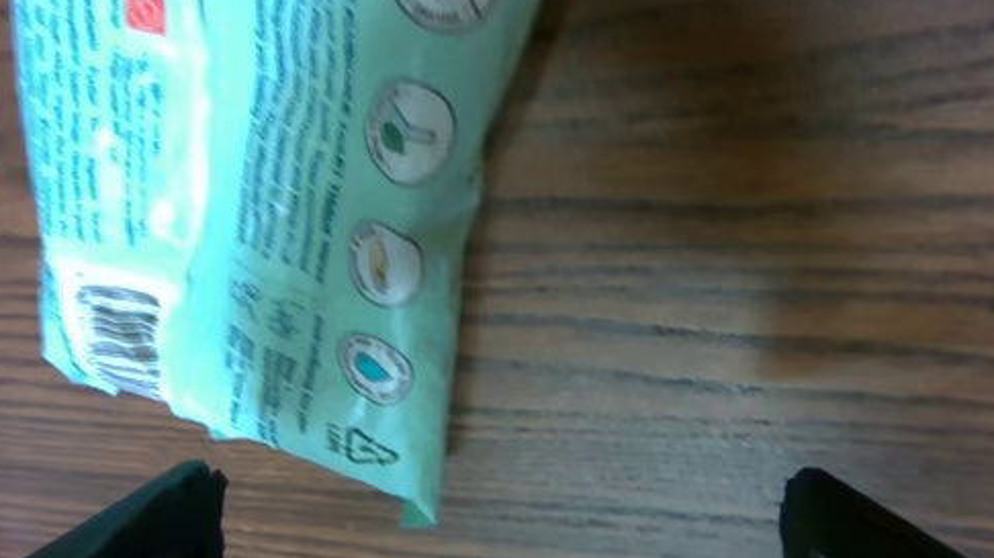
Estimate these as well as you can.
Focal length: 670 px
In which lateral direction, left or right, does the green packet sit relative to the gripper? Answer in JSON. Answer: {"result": "left"}
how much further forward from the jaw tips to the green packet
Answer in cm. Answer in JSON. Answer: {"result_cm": 1.7}
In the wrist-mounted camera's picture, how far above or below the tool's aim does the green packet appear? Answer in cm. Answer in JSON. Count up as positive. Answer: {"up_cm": 6.2}
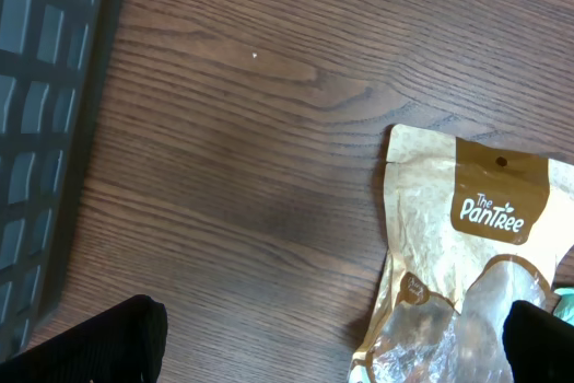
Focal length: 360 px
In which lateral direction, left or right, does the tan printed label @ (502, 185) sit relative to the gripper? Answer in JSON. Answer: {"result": "right"}
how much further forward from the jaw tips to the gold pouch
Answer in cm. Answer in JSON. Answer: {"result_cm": 13.0}
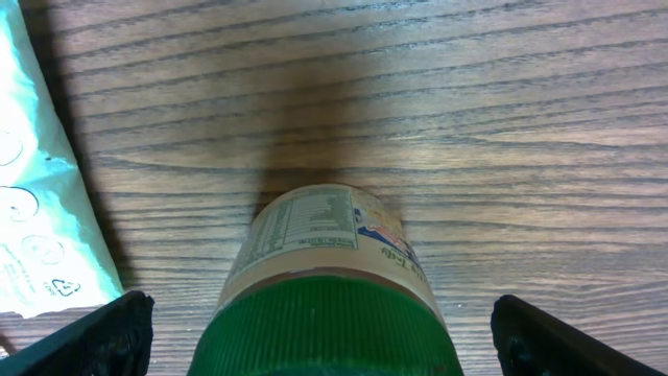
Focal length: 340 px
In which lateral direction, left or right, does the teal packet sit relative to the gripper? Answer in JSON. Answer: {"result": "left"}
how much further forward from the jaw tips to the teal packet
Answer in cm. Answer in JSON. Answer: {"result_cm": 2.4}
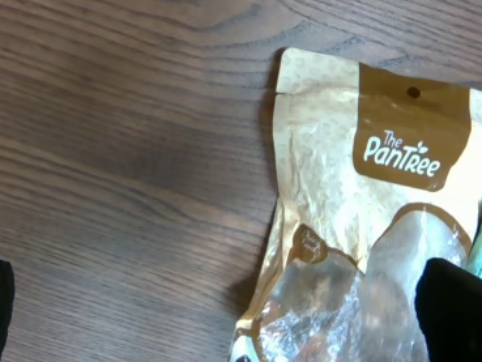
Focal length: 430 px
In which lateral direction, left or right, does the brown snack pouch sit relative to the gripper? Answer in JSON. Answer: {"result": "right"}
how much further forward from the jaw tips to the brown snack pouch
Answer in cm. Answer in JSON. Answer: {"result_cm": 13.0}
